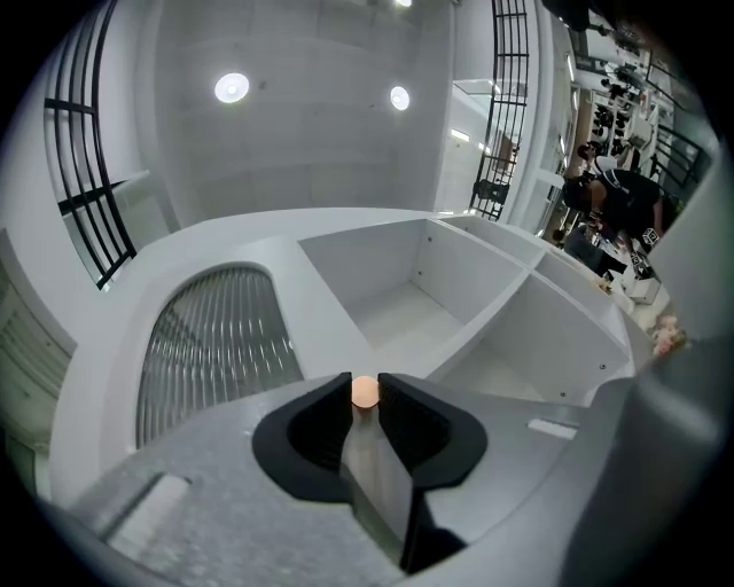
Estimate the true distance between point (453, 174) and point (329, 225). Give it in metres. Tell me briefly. Taking depth into account, point (453, 174) and point (329, 225) are 5.65 m apart.
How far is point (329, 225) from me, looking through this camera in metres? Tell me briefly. From where the picture was taken, point (329, 225) is about 1.10 m away.
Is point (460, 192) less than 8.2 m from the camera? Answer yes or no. Yes
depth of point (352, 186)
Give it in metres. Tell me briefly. Relative to the camera, point (352, 186) sits at a depth of 4.34 m.
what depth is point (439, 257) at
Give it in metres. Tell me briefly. Point (439, 257) is at a depth of 0.50 m.
